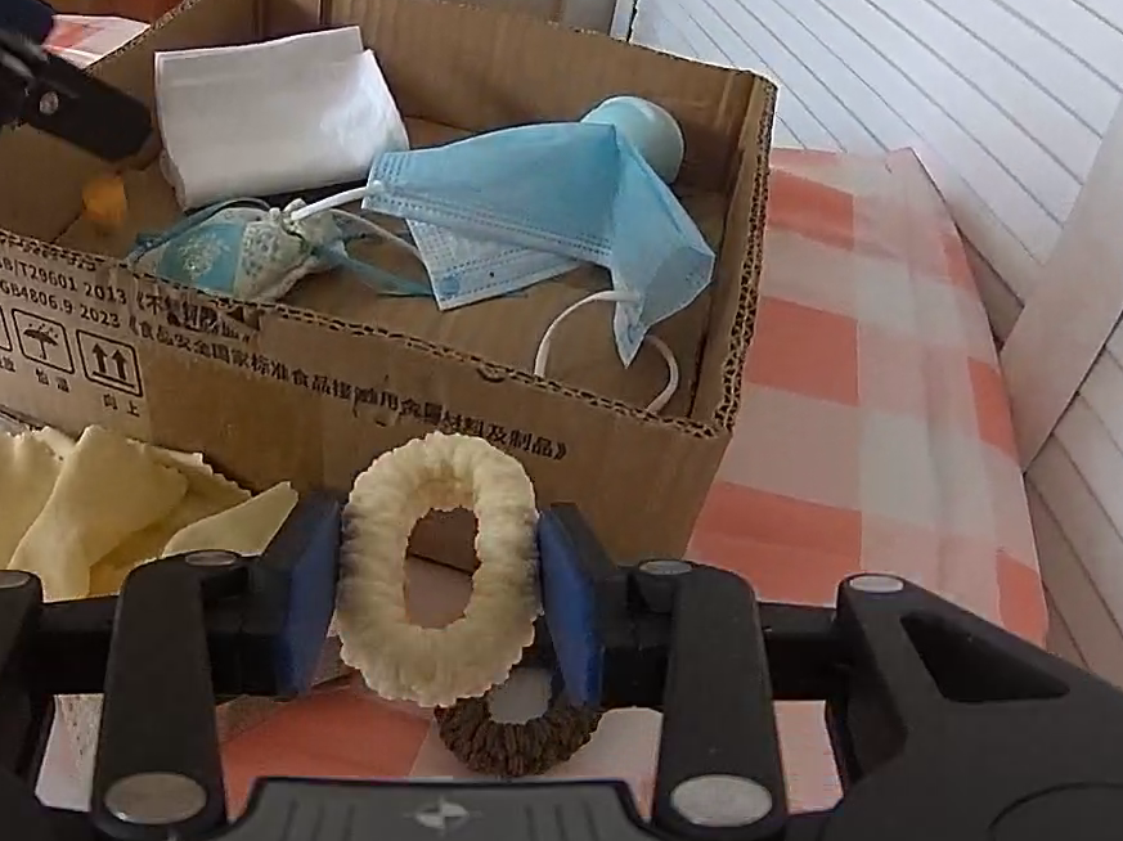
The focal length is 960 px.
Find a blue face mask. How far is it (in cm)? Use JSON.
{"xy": [506, 210], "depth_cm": 34.5}
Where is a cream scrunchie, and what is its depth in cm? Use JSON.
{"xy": [441, 471], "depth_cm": 15.3}
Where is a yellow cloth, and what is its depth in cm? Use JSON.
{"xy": [70, 511], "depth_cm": 23.7}
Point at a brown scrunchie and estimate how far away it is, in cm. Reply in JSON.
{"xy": [498, 749], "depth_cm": 21.5}
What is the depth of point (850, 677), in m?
0.081
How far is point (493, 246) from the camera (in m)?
0.348
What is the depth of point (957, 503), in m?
0.302
